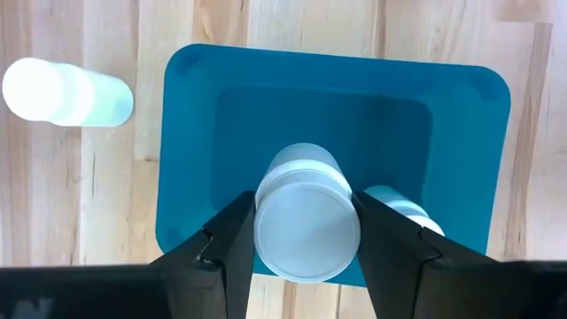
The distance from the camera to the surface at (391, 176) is 0.222 m.
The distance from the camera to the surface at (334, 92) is 0.220 m.
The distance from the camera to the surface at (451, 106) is 0.194 m.
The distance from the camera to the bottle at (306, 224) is 0.095 m.
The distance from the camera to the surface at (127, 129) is 0.236 m.
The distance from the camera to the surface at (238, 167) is 0.231 m.
